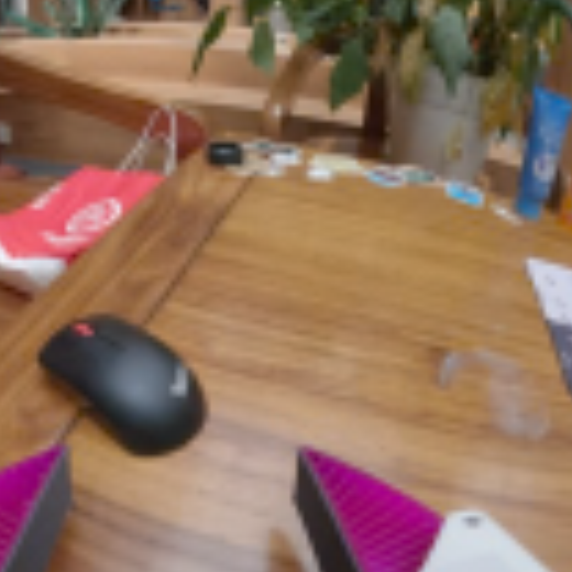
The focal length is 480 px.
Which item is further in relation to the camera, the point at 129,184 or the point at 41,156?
the point at 41,156

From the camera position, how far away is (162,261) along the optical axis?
35.7 centimetres

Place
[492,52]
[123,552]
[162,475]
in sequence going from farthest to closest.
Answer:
1. [492,52]
2. [162,475]
3. [123,552]

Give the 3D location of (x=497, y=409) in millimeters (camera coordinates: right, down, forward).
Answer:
(140, 77, 280)

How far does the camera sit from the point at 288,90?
0.929m

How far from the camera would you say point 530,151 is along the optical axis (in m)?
0.522

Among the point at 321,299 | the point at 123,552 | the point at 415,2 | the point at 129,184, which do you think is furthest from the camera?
the point at 415,2

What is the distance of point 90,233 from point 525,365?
21.64 inches

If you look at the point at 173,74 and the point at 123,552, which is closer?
the point at 123,552

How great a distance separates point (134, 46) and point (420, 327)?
81.15 inches

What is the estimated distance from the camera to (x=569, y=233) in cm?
54.0

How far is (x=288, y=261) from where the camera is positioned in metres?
0.383

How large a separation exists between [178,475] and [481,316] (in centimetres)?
26.3

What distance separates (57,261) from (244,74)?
148.7 centimetres

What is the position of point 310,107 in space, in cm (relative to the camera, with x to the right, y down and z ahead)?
(10.9, -63.2, 164.1)

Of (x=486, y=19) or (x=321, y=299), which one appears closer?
(x=321, y=299)

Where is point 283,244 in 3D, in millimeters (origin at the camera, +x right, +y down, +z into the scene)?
(-1, -35, 405)

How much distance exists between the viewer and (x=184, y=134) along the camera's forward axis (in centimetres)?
74.6

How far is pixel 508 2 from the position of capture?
785mm

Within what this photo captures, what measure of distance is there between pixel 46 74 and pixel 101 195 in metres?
0.290

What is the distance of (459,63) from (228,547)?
2.558ft

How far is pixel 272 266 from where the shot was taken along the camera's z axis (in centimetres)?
37.5

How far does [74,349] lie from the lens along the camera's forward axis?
0.786 feet
